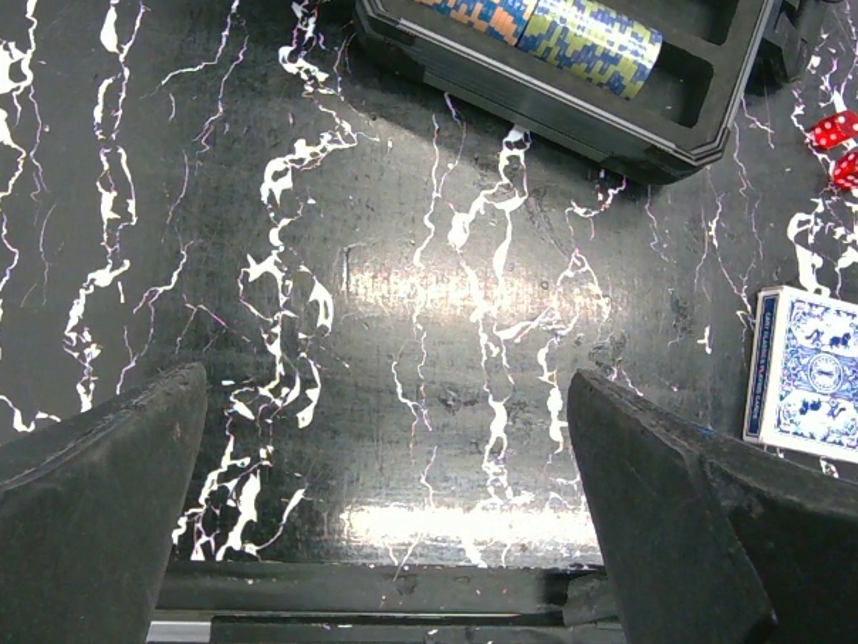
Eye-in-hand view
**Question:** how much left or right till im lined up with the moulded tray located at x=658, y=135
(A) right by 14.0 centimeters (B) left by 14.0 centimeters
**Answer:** A

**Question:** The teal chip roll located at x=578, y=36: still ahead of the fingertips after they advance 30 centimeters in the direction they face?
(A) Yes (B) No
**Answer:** B

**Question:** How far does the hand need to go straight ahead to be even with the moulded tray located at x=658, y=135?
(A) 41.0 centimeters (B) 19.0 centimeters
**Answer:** B

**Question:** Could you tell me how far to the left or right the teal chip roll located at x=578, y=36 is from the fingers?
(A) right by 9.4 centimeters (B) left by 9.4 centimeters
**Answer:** A

